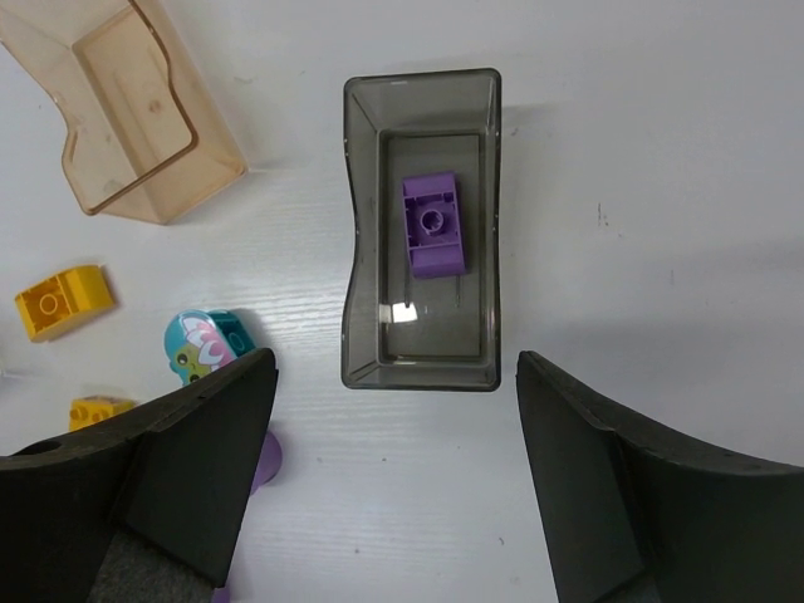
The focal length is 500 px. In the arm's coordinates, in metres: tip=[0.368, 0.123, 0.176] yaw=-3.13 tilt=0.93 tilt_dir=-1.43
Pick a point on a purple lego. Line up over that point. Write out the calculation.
Purple lego: pixel (431, 195)
Spot straight below the gripper: (450, 341)
Offset right in the picture ≈ -0.008 m
Offset up in the picture ≈ 0.084 m
Picture right, in the arm's axes = (cos(yaw), sin(yaw)) = (cos(-3.13), sin(-3.13)) = (-1.000, -0.012)
Picture up, in the arm's axes = (-sin(yaw), cos(yaw)) = (0.012, -1.000)
Move = offset right × picture right + offset up × picture up = -0.008 × (-1.000, -0.012) + 0.084 × (0.012, -1.000) = (0.009, -0.084) m
Goal = tip + move = (0.368, 0.123) + (0.009, -0.084) = (0.377, 0.039) m
Length of the move = √(0.009² + (-0.084)²) = 0.084 m
Already lined up (within 0.02 m)? 0.084 ≥ 0.02, so no
